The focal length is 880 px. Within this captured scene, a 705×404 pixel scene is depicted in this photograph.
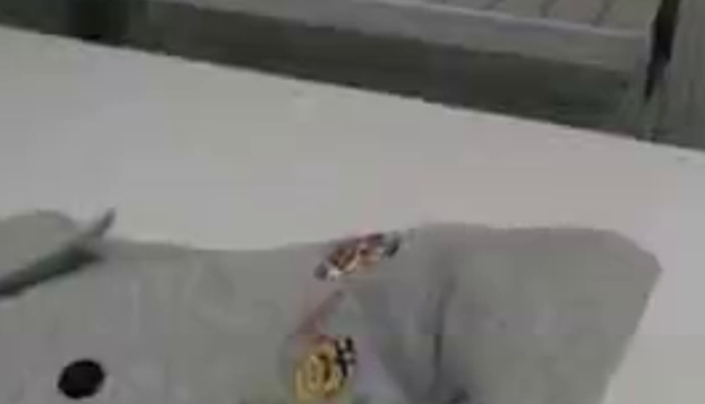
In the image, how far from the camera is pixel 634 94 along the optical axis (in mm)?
1222

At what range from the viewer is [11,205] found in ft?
1.47

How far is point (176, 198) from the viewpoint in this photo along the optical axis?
0.45m

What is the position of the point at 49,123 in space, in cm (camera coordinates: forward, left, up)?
(53.4, 17.0, 4.4)

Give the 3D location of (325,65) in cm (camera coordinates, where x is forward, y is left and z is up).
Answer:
(141.4, 3.6, 21.3)

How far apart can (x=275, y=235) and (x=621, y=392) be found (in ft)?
0.59

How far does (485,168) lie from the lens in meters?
0.48

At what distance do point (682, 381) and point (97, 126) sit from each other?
35.9 cm

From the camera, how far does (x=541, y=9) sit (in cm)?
96.1

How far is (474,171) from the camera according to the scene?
0.47m

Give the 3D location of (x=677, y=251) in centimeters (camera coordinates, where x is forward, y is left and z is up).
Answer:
(40.2, -15.4, -2.3)

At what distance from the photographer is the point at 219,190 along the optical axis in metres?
0.46

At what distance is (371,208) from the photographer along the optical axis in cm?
44.1

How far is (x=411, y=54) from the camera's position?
134.6 cm
